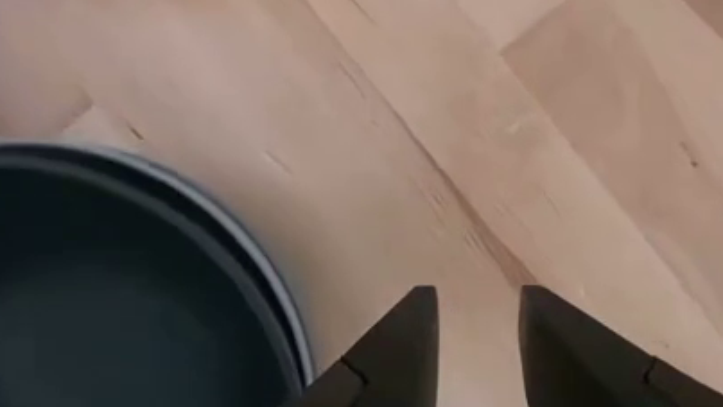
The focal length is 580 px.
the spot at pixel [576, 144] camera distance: 0.224 m
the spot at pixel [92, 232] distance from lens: 0.167 m
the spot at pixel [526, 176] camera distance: 0.226 m
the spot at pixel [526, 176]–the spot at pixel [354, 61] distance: 0.082 m
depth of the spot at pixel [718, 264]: 0.217 m
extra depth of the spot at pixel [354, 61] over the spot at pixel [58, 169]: 0.083 m
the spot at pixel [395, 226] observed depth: 0.232 m
